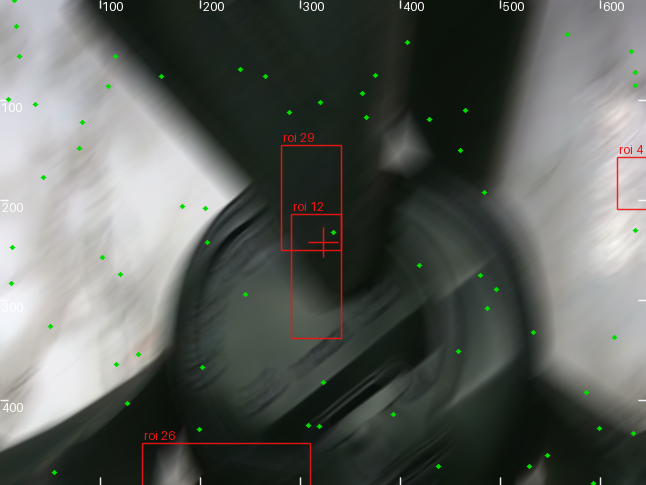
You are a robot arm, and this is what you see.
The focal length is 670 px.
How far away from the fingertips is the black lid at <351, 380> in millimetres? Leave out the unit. 14
